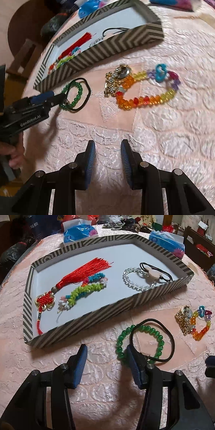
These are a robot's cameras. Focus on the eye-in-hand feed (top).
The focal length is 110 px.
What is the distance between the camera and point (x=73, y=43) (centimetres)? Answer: I'd estimate 30.0 cm.
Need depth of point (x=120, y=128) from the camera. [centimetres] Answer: Somewhere near 13.2 cm.
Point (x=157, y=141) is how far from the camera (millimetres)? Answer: It's roughly 105 mm from the lens.
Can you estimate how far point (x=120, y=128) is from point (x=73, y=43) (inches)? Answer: Looks like 12.1 in.
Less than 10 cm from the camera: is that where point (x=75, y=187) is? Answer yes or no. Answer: yes
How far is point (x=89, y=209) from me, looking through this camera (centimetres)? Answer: Roughly 10.7 cm.
